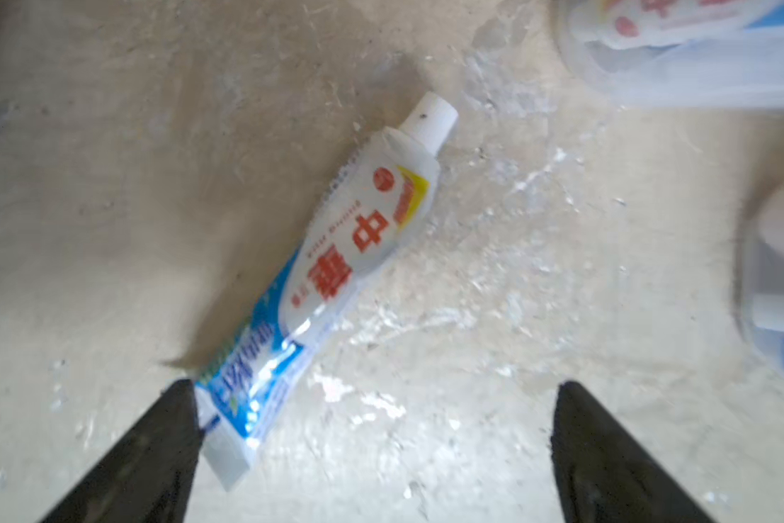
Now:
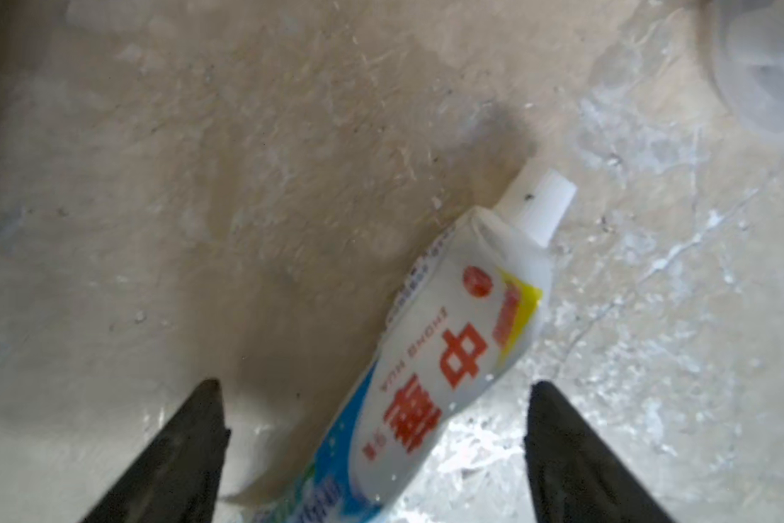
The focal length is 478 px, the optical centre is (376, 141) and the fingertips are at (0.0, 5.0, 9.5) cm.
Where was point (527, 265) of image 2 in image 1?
[420, 164]
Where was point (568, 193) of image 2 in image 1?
[452, 115]
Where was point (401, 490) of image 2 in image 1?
[318, 337]
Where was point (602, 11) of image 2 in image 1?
out of view
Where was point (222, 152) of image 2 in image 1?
[186, 72]
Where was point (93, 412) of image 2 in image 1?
[59, 285]
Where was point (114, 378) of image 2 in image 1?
[80, 256]
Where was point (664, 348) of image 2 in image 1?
[523, 251]
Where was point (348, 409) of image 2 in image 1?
[280, 275]
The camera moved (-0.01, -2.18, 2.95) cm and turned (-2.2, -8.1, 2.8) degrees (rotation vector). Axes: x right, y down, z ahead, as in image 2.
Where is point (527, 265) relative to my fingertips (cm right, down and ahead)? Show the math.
Same point in image 1: (420, 164)
Lens distortion: small
Corrected for the turn = (420, 164) rotated by (2.2, 8.1, -2.8) degrees = (490, 142)
Disparity in y = 142 - 265 = -123 px
Pixels from centre = 142 - 141 = 1 px
Depth = (focal length * move down - pixels from centre * move ahead) / disparity = (478 * (-2.18) - 1 * 2.95) / (-123) = (-1042.04 - 2.95) / (-123) = -1044.99 / (-123) = 8.5 cm
Right of the camera ~ 2.7 cm
Down from the camera ~ 2.0 cm
From the fingertips = (right, down, depth) - fingertips = (2.7, 2.0, 8.5) - (0.0, 5.0, 9.5) = (2.7, -3.0, -1.0) cm
Would closing now pinch that exact spot? no
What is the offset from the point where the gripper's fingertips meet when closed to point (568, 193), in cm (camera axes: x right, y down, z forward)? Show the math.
Same point in image 1: (452, 115)
Lens distortion: small
Corrected for the turn = (452, 115) rotated by (2.2, 8.1, -2.8) degrees = (522, 90)
Disparity in y = 90 - 193 = -103 px
Pixels from centre = 90 - 141 = -51 px
Depth = (focal length * move down - pixels from centre * move ahead) / disparity = (478 * (-2.18) - (-51) * 2.95) / (-103) = (-1042.04 - (-150.45)) / (-103) = -891.59 / (-103) = 8.7 cm
Right of the camera = (x - centre x) * depth / focal length = (568 - 376) * 8.7 / 478 = 3.5 cm
Down from the camera = (y - centre y) * depth / focal length = (193 - 141) * 8.7 / 478 = 0.9 cm
From the fingertips = (right, down, depth) - fingertips = (3.5, 0.9, 8.7) - (0.0, 5.0, 9.5) = (3.5, -4.1, -0.8) cm
Would closing now pinch that exact spot? no
